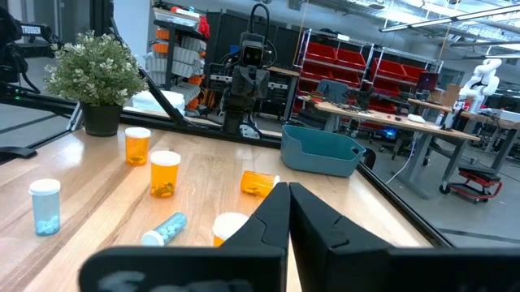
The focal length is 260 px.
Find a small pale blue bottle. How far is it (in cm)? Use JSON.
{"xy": [44, 189], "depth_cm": 28.4}
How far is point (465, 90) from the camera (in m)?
2.92
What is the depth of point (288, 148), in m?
0.63
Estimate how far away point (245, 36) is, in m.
0.59
